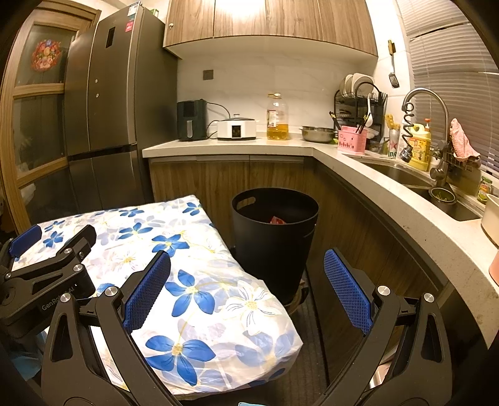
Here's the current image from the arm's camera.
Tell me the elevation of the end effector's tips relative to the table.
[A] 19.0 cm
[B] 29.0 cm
[A]

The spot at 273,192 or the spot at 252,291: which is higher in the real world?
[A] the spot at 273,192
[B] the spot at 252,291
[A]

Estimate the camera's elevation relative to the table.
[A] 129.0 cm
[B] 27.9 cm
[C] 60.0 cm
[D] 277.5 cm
[B]

